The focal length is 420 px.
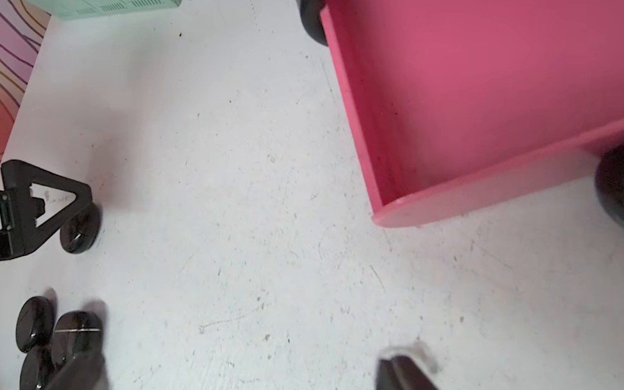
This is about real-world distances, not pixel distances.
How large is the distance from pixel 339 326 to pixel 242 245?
3.21 inches

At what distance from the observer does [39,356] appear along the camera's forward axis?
0.355 metres

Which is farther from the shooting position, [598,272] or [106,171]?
[106,171]

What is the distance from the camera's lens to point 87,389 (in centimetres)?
8.2

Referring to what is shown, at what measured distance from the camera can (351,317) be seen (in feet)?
0.734

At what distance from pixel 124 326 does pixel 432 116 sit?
0.270 m

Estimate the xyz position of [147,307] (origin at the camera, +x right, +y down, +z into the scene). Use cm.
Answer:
(-12.7, 7.9, 31.3)

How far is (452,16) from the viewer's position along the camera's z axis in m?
0.210

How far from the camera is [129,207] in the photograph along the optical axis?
0.354 metres

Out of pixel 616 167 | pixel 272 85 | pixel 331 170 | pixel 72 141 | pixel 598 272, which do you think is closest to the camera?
pixel 616 167

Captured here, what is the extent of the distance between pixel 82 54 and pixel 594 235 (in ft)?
1.803

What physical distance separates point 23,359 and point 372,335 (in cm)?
38.3

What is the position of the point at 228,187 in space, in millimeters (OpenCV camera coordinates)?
(-61, -5, 291)

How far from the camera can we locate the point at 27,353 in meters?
0.371

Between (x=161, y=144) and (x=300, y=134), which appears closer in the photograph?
(x=300, y=134)

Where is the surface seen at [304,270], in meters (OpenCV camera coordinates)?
(-0.006, 0.039, 0.245)

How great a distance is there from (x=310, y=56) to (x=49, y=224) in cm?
24.7

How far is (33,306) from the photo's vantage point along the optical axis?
38.7 centimetres

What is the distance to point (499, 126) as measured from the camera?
0.638 ft

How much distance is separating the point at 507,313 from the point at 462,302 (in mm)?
17

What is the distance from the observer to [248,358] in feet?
0.830

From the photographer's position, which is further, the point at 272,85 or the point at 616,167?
the point at 272,85

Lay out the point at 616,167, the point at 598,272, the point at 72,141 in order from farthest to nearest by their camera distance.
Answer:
the point at 72,141
the point at 598,272
the point at 616,167
